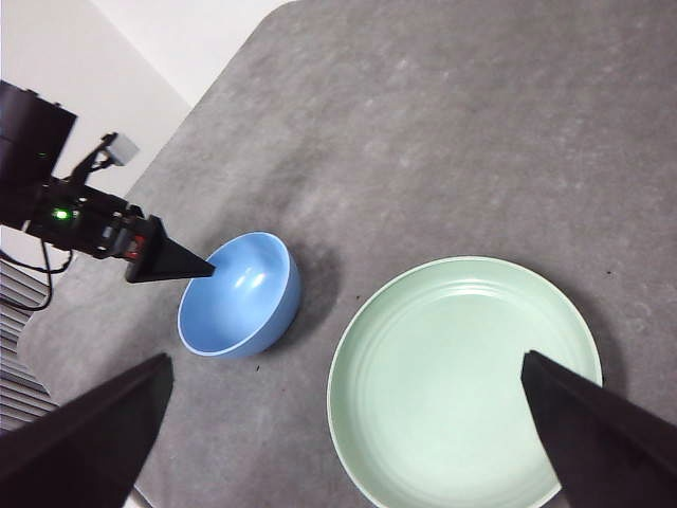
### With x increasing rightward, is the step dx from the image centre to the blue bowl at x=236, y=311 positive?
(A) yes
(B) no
(B) no

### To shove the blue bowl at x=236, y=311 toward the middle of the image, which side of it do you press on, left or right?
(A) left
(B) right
(A) left

